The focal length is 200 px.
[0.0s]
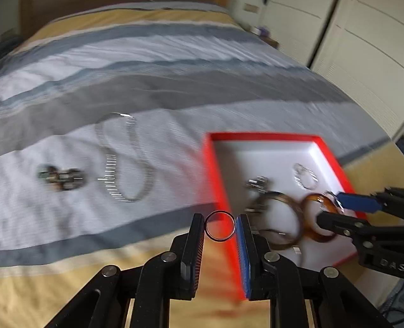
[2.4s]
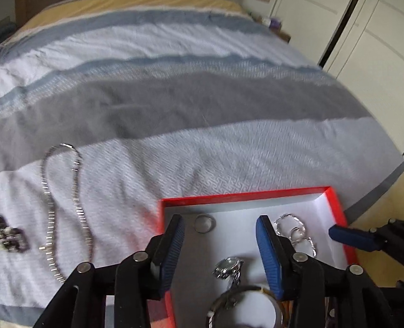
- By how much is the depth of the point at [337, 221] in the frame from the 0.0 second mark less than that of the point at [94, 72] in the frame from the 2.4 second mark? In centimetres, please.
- 18.0 centimeters
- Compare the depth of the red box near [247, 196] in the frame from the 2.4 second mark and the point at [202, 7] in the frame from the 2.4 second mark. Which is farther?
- the point at [202, 7] in the frame from the 2.4 second mark
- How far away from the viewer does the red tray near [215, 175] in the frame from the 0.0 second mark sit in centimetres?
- about 21.3 centimeters
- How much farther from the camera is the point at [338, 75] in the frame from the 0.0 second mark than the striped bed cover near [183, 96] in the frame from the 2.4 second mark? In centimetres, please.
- 79.2 centimeters
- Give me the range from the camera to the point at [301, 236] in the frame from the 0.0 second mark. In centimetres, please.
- about 20.6 centimeters
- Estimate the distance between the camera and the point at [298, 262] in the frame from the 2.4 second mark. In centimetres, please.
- about 6.9 centimeters
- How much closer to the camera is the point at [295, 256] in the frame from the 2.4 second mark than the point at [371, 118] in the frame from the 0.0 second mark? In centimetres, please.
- 46.4 centimeters
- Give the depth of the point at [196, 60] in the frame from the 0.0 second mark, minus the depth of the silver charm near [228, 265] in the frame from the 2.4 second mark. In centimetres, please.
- 34.8 centimeters
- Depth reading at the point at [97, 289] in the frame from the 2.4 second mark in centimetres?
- about 6.1 centimeters
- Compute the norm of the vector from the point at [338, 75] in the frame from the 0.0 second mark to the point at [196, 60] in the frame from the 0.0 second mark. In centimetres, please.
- about 125.0 centimeters
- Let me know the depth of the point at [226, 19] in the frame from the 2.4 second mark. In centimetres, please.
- about 78.6 centimeters
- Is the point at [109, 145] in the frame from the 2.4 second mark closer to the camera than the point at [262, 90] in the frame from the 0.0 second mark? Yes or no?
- yes
